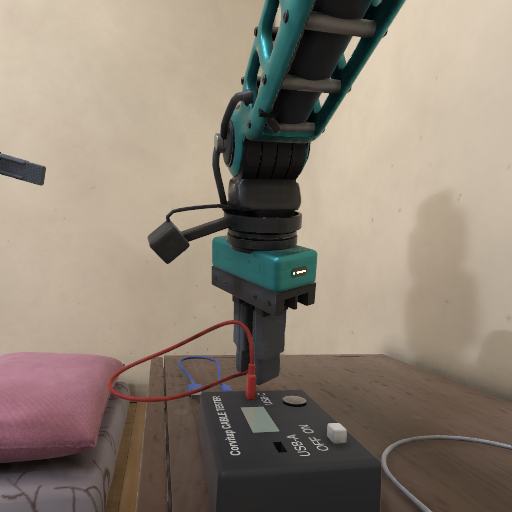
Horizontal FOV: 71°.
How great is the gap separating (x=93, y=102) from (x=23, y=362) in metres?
0.97

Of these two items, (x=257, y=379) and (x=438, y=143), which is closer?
(x=257, y=379)

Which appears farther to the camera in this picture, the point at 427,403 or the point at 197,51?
the point at 197,51

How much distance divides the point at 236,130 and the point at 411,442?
297 mm

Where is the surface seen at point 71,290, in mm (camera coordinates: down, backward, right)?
(128, -1336, -683)

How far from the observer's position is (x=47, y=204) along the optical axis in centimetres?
132.6

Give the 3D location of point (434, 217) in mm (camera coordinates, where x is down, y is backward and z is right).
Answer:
(-62, -578, 286)

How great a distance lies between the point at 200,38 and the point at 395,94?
1111 millimetres

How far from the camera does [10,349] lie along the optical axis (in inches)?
50.34

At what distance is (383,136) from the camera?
28.74 inches

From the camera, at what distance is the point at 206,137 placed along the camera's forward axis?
148.8 cm

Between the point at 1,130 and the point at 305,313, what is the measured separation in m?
1.25

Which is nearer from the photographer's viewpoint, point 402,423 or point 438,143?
point 402,423

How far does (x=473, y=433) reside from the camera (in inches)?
13.12

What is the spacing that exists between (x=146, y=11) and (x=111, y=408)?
147.7 centimetres

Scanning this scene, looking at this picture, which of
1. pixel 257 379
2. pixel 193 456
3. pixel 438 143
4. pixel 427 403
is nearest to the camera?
pixel 193 456

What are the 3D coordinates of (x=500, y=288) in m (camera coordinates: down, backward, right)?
(0.041, -0.459, 0.311)

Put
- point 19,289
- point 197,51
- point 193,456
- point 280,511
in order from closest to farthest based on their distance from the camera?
1. point 280,511
2. point 193,456
3. point 19,289
4. point 197,51

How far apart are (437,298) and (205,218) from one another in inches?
41.67

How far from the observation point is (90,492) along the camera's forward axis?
26.55 inches

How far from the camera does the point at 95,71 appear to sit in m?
1.39

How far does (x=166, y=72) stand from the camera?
57.31 inches

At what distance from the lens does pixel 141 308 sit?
1.40 m
